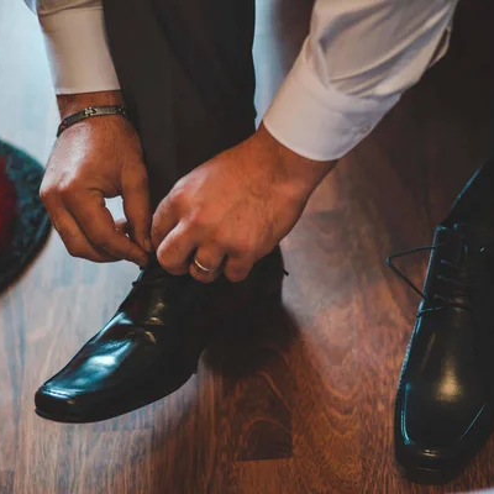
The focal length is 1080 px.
Determine the distance from the shirt cuff at (321, 115) to the black leather shoe at (466, 332). (in cm) 27.5cm
How far away does the shirt cuff at (321, 115) sit from the point where this was shot, in cm? 83.1cm
From the camera, how far is the black leather shoe at (466, 332), in cm? 98.9cm
